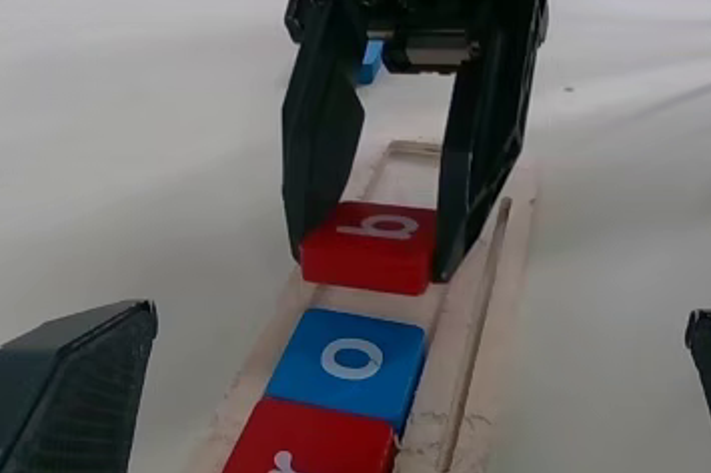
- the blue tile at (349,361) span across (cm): 3.2
